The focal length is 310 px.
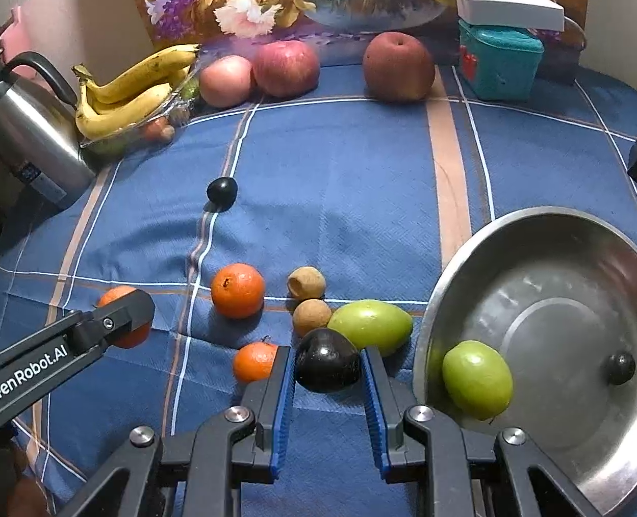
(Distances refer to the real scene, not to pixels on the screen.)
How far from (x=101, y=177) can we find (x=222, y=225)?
0.888ft

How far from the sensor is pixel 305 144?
0.958 ft

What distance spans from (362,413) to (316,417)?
3.1 cm

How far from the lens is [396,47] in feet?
0.81

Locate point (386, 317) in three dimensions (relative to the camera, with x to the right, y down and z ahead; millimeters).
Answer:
(40, 35, 179)

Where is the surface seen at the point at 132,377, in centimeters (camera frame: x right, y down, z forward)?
(-16.4, 10.2, 22.6)

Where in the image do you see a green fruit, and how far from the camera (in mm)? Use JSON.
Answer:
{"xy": [477, 379], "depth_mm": 148}

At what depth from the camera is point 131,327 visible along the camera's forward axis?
0.440ft

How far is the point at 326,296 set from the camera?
22.3 centimetres

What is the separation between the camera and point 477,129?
0.26 meters

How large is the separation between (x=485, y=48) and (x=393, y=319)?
279mm

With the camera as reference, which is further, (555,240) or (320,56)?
(320,56)

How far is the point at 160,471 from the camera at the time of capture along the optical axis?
0.192 ft

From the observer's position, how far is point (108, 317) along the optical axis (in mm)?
117

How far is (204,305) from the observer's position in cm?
23.7

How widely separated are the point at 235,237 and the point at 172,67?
24.4 cm

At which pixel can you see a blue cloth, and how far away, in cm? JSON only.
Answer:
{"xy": [336, 190], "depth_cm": 25.8}

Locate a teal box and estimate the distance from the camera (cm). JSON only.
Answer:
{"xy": [499, 59], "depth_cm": 23.0}

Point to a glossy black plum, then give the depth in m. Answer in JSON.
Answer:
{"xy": [327, 360], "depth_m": 0.114}

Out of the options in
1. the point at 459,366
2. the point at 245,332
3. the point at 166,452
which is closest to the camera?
the point at 166,452

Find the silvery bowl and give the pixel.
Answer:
[631,251]

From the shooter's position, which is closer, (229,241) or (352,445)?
(352,445)
